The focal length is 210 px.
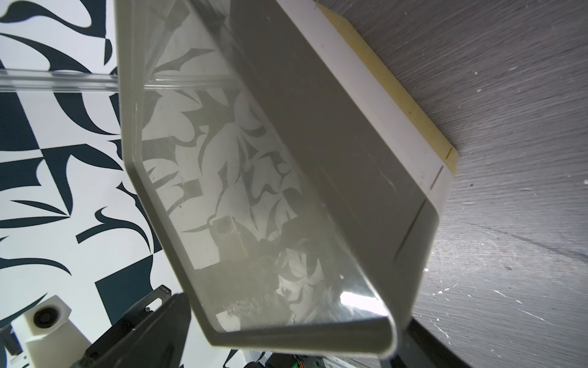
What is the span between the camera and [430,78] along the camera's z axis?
20.0cm

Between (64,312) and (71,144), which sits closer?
(64,312)

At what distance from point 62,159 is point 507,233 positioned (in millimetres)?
851

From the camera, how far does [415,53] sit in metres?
0.202

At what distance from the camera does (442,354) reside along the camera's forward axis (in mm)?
62

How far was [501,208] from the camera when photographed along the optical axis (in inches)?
7.57

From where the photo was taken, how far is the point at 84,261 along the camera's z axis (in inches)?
20.46

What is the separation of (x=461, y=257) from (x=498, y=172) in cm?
9.2

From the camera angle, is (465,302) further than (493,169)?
Yes

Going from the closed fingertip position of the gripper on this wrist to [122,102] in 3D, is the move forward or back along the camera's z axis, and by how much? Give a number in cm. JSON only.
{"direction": "forward", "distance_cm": 6.6}

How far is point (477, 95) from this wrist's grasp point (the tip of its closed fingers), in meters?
0.230

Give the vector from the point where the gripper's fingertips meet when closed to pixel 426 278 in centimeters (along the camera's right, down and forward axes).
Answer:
(17.8, 5.8, 16.1)

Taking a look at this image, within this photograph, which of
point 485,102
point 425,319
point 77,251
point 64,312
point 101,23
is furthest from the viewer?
point 77,251

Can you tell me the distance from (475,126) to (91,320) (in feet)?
2.663

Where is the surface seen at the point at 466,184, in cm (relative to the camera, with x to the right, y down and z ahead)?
(18.2, -0.1, 20.5)

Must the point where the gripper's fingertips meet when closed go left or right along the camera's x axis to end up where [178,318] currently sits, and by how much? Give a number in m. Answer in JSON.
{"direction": "left", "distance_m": 0.047}

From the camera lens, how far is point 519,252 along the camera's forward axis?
19.3 centimetres

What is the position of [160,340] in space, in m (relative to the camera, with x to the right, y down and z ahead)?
(-0.046, 0.054, 0.078)

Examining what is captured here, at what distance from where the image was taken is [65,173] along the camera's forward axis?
0.524 m

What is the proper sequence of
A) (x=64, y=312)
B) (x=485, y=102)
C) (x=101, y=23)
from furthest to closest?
(x=101, y=23) > (x=64, y=312) > (x=485, y=102)

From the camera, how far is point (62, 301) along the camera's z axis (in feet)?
0.761

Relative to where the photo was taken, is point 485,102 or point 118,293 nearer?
point 485,102

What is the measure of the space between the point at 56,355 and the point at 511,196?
1.540 feet

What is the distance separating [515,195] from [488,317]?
0.432 feet

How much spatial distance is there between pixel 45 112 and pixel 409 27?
78.9 cm

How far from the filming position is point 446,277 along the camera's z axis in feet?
0.789

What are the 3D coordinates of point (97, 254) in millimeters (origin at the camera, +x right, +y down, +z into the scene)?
(-486, 168, 539)
